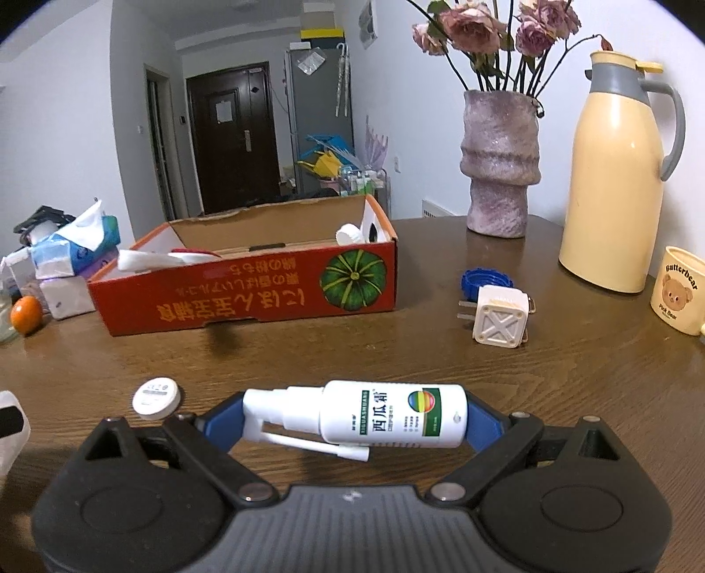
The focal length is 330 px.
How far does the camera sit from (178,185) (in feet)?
10.737

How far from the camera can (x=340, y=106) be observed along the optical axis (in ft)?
7.973

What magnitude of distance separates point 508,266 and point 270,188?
442.8cm

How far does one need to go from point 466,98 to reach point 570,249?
277 mm

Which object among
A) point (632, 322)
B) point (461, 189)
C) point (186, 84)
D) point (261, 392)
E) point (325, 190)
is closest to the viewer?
point (261, 392)

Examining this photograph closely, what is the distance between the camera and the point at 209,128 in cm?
356.8

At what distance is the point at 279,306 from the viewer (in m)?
0.293

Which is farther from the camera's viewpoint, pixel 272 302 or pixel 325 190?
pixel 325 190

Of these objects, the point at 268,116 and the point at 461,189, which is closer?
the point at 461,189

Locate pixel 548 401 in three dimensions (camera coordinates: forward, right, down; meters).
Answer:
(0.194, 0.135, 0.058)

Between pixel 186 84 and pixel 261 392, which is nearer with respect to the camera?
pixel 261 392

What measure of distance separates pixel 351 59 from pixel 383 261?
2.799 metres

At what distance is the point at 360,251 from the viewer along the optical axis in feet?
0.881

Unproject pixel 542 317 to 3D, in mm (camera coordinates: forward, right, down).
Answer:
(282, 183, -1)

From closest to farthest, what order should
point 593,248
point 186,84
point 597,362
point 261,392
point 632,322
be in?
point 261,392 < point 597,362 < point 632,322 < point 593,248 < point 186,84

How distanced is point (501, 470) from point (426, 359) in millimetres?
185

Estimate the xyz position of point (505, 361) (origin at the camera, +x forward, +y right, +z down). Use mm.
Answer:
(234, 118, 33)

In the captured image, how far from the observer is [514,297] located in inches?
9.40

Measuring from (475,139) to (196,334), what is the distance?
45.5 centimetres

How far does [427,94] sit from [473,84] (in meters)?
0.381

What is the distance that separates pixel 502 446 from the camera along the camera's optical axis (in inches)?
2.81

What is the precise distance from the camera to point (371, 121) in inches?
77.72

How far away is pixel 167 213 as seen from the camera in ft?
10.036
